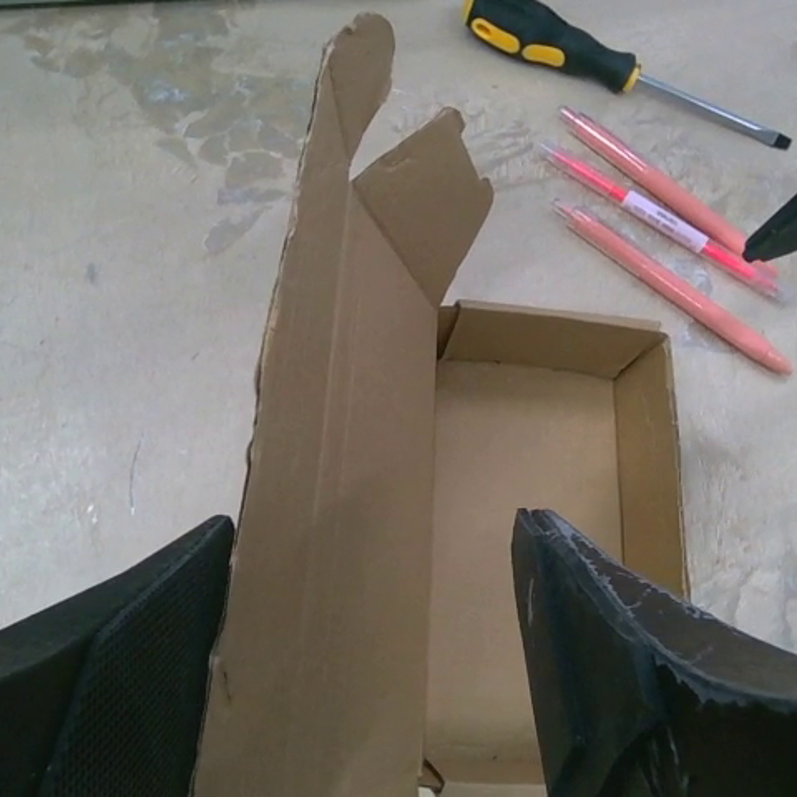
Is a rightward move of the black-and-yellow screwdriver located at <555, 40> required to bring it in line with the stationary gripper?
Options: No | Yes
Answer: No
Moving the black-and-yellow screwdriver located at <555, 40> toward the plain brown thin-cardboard paper box located at <369, 581>: up or down, as seen in the picture?
Options: up | down
Answer: down
Which way across the photo must the black-and-yellow screwdriver located at <555, 40> be dragged so that it reaches the plain brown thin-cardboard paper box located at <369, 581>? Answer right or left.
Options: left | right
Answer: left
